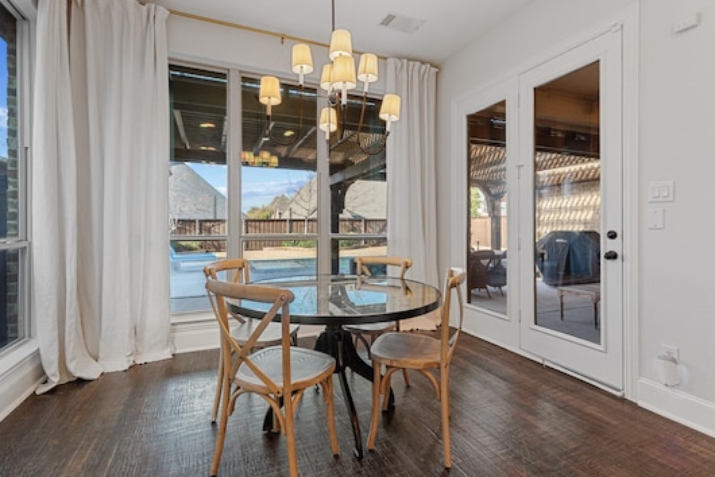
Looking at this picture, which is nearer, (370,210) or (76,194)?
(76,194)

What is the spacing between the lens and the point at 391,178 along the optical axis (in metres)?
4.08

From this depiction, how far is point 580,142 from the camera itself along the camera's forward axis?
9.28ft

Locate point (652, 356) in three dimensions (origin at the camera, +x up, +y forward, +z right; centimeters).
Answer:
(-71, 240, 180)

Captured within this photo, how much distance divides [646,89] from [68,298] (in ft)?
13.6

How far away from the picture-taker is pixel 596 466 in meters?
1.84

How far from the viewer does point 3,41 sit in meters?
2.45

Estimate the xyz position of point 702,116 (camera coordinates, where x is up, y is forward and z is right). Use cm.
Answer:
(67, 209, 189)

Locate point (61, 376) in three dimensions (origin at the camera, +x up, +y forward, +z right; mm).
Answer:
(-973, 2722, -2099)

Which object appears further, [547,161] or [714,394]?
[547,161]

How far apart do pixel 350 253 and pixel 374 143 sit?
1.31m

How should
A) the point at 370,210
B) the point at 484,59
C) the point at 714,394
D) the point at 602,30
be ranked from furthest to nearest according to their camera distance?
1. the point at 370,210
2. the point at 484,59
3. the point at 602,30
4. the point at 714,394

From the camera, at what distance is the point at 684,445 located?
2.02 meters

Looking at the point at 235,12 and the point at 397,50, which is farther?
the point at 397,50

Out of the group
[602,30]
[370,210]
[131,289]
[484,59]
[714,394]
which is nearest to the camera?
[714,394]

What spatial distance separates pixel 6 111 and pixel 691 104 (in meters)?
4.25

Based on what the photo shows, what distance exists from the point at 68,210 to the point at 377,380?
2.50 meters

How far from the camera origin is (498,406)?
95.2 inches

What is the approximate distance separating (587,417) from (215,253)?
314cm

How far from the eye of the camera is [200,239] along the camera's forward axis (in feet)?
11.7

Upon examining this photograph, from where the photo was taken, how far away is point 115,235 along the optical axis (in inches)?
117

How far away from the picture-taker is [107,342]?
296cm

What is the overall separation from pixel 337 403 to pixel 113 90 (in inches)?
114
